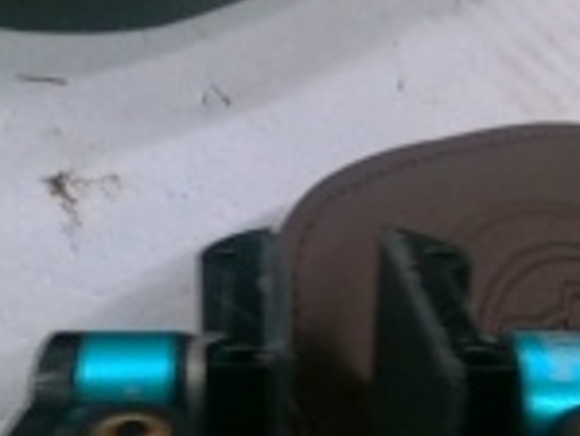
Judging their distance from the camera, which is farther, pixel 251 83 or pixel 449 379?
pixel 251 83

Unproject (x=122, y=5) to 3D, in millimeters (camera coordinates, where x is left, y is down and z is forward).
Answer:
(31, -39, 158)

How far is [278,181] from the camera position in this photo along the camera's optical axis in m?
0.159

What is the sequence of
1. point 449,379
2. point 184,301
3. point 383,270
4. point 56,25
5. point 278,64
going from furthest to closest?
point 278,64, point 56,25, point 184,301, point 383,270, point 449,379

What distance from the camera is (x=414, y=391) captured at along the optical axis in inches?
3.32

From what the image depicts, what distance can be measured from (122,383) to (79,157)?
7.1cm

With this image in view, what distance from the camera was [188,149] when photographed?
0.154 metres

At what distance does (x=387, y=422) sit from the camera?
93mm

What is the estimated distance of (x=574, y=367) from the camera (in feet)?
0.261

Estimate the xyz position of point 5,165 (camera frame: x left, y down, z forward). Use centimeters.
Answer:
(4.6, -0.8, 13.5)

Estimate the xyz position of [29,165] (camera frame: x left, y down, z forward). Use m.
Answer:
(0.043, -0.008, 0.137)

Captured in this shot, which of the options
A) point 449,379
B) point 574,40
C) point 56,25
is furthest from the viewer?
point 574,40

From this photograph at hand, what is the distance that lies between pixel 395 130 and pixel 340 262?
82mm

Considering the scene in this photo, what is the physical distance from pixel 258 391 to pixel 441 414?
17 millimetres

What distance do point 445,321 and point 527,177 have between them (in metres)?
0.068

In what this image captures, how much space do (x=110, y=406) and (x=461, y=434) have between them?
0.031 meters

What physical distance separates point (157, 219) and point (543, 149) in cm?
6.8

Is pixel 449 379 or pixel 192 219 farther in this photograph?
pixel 192 219

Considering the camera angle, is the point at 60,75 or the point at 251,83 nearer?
the point at 60,75

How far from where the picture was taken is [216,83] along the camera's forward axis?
16.7 cm

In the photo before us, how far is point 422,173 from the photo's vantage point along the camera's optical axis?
12.8 cm

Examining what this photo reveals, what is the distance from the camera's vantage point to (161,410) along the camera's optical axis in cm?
7.2

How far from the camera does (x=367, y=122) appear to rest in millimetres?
180
